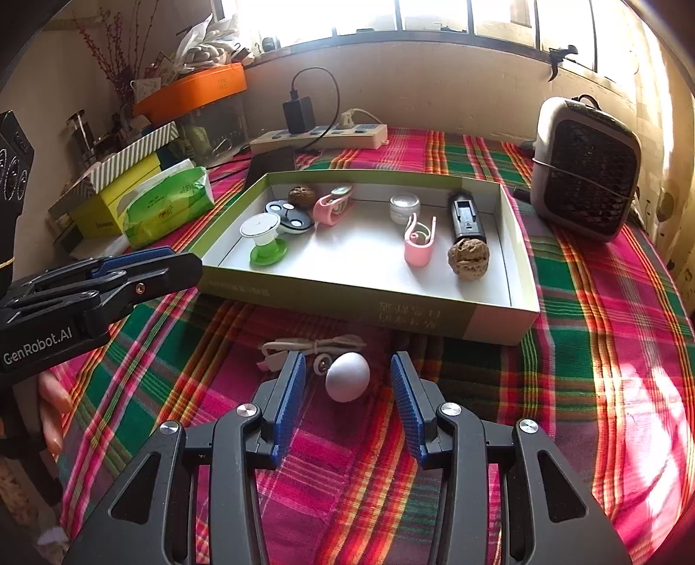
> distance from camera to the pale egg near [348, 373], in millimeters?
Looks like 121 mm.
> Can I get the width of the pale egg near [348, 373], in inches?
About 1.0 in.
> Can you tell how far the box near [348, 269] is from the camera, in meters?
About 0.197 m from the camera.
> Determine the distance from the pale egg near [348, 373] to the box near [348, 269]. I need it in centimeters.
About 9.3 cm apart.
